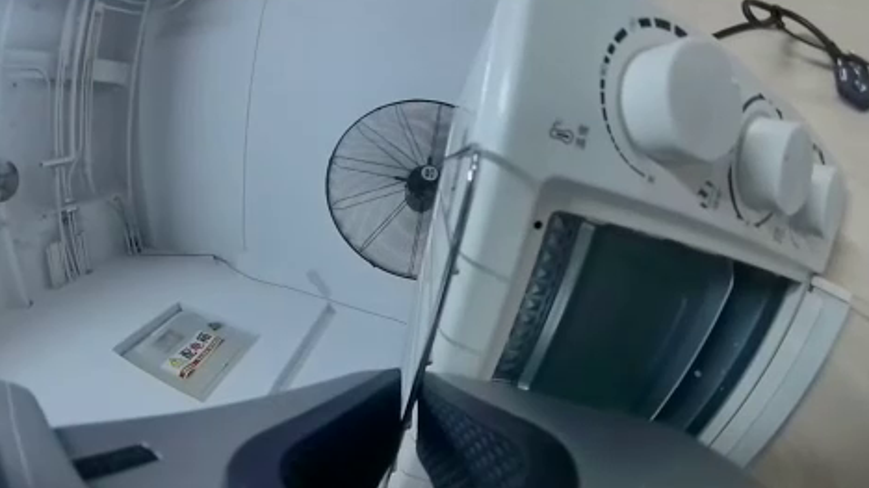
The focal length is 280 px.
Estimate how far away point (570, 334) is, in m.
0.333
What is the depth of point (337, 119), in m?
1.376
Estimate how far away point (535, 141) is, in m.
0.074
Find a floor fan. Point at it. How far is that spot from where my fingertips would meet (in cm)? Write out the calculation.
Where the fingertips would meet: at (390, 363), depth ≈ 10.7 cm
Floor fan: at (392, 186), depth ≈ 109.5 cm
Ahead = object depth - fingertip depth = 109.5 - 10.7 = 98.8 cm
Right of the fingertips ≈ -5.2 cm
Down from the fingertips ≈ -23.4 cm
Distance = sqrt(ahead^2 + right^2 + down^2) = sqrt(98.8^2 + (-5.2)^2 + (-23.4)^2) = 101.7 cm
